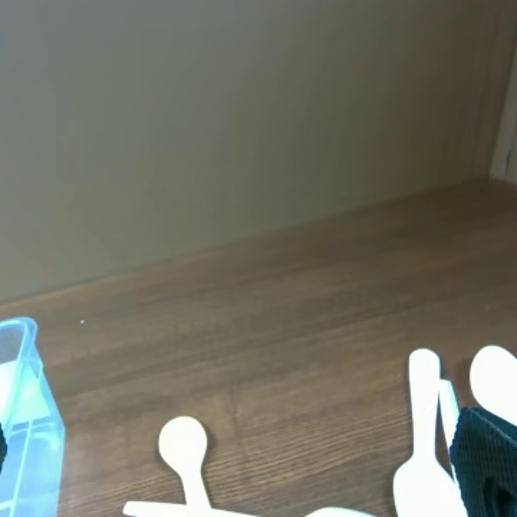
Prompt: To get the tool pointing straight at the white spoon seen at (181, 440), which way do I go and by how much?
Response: 34 millimetres to the left, then 190 millimetres down

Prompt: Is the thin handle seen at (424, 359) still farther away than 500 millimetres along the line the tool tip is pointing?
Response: nope

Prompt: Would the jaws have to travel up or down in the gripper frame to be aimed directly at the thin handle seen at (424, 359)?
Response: down

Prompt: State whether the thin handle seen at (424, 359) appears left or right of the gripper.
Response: right

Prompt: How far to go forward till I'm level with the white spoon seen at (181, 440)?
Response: 180 millimetres

